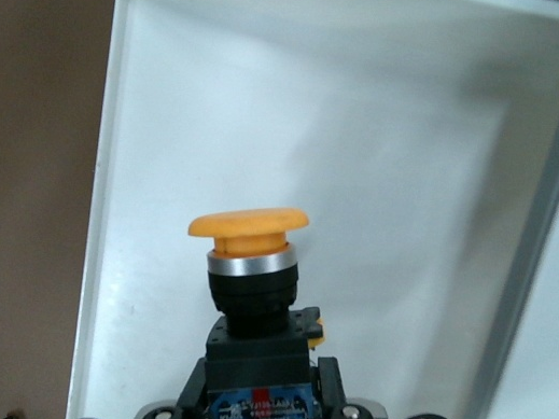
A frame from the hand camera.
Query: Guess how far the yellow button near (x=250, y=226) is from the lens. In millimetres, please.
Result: approximately 134 mm
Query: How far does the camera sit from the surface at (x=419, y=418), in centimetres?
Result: approximately 10.7 cm
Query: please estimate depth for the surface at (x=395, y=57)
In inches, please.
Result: approximately 7.3 in
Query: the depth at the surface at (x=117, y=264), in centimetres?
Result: approximately 20.8 cm
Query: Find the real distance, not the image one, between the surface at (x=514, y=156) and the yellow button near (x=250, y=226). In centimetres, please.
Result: approximately 13.2 cm
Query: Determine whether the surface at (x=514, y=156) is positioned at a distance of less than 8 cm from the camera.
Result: no
